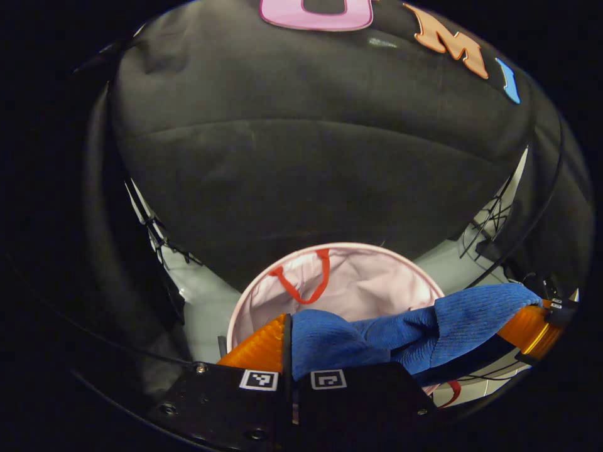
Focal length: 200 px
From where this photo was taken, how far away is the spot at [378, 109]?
Close to 36.2 centimetres.

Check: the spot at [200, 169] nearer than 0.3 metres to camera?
No.

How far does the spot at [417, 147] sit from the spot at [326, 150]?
Best guess: 24.9 centimetres.

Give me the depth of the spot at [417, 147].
42.8 centimetres or so.

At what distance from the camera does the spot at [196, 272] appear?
Looks like 77.9 centimetres.

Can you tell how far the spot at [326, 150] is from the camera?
It's about 43.8 centimetres away.

